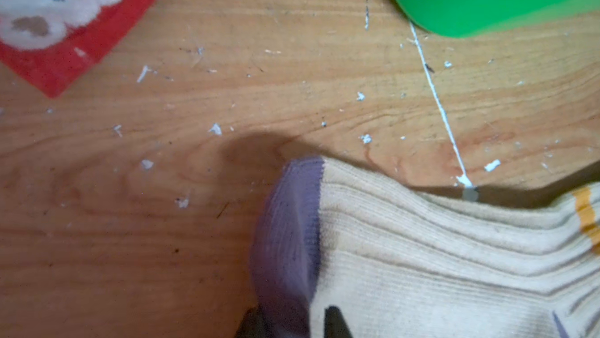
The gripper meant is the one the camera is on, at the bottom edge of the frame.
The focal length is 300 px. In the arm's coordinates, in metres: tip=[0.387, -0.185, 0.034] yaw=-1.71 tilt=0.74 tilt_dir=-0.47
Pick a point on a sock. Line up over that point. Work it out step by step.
Sock: pixel (485, 299)
Where the gripper would land: (287, 322)
Error right in the image ≈ 0.093 m
Error up in the image ≈ -0.001 m
Image right, in the arm's axes = (cos(yaw), sin(yaw)) = (cos(-1.71), sin(-1.71)) = (-0.139, -0.990)
Image up, in the arm's axes = (-sin(yaw), cos(yaw)) = (0.990, -0.139)
Move = error right * image right + error up * image up = 0.093 * (-0.139, -0.990) + (-0.001) * (0.990, -0.139) = (-0.014, -0.092) m
Goal = tip + move = (0.387, -0.185) + (-0.014, -0.092) = (0.373, -0.277) m
Length of the move = sqrt((-0.014)^2 + (-0.092)^2) = 0.093 m
Lined up before the move (within 0.02 m)? 0.093 >= 0.02, so no
